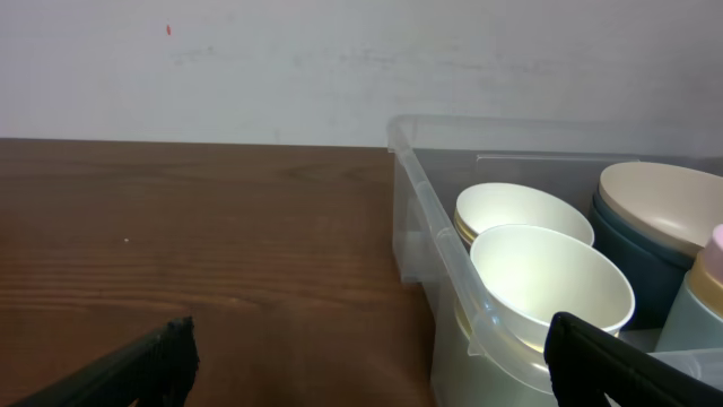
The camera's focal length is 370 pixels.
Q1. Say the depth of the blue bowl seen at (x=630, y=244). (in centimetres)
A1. 29.5 centimetres

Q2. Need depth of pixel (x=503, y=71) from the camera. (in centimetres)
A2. 56.7 centimetres

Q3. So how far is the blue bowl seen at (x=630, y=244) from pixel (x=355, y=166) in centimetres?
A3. 36.2 centimetres

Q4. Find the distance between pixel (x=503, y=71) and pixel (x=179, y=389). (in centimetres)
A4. 60.1 centimetres

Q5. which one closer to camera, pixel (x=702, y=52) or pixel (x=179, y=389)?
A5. pixel (x=179, y=389)

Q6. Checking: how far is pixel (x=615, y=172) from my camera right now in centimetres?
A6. 35.6 centimetres

